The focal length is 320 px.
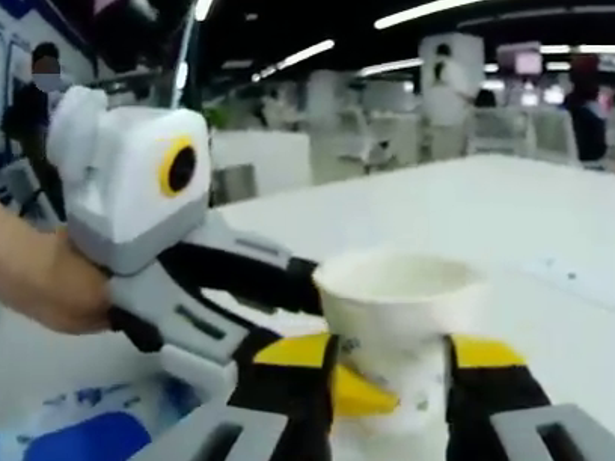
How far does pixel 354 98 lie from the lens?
4.830m

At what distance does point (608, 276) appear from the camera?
201 mm

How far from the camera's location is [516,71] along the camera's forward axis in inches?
96.97

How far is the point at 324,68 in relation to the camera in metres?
4.708

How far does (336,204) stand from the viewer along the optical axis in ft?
1.743

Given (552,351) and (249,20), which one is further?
(249,20)

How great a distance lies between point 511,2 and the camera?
3.221m

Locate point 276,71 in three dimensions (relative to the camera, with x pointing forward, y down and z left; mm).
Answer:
(4782, -2553, 614)

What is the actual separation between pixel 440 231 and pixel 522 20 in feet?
18.003

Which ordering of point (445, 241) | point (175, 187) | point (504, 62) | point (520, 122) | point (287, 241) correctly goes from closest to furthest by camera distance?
point (175, 187) → point (445, 241) → point (287, 241) → point (520, 122) → point (504, 62)

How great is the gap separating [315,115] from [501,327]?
203.24 inches

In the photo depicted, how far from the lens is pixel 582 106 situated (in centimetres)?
141.6

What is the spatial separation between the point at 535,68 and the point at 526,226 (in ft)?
10.494

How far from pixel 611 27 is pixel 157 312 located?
577.3 cm

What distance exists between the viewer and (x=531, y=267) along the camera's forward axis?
25.5 cm

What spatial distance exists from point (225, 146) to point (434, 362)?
2050 millimetres

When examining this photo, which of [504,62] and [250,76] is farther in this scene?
[250,76]

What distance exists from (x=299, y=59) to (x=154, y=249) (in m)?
5.331

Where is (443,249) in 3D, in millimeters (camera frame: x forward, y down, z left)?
(328, 23, -148)

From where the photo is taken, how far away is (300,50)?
4.640m

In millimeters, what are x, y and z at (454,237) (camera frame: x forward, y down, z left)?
(352, 10, -173)

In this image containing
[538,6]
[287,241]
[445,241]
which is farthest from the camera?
[538,6]

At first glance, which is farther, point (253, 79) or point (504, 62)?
point (253, 79)
